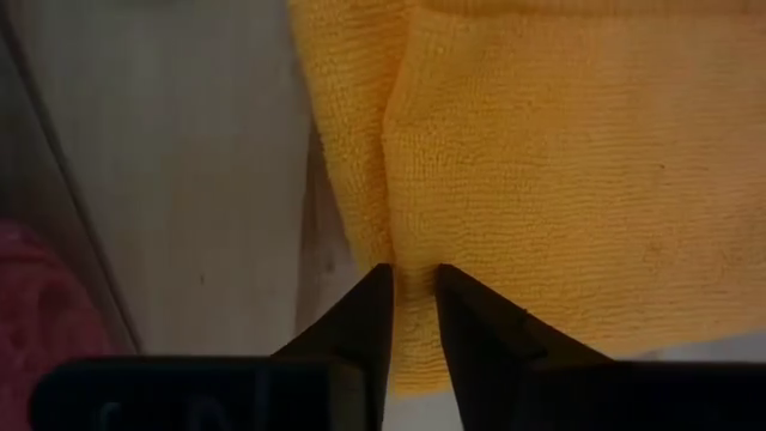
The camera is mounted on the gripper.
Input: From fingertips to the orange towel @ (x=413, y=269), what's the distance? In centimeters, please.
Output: 0.7 cm
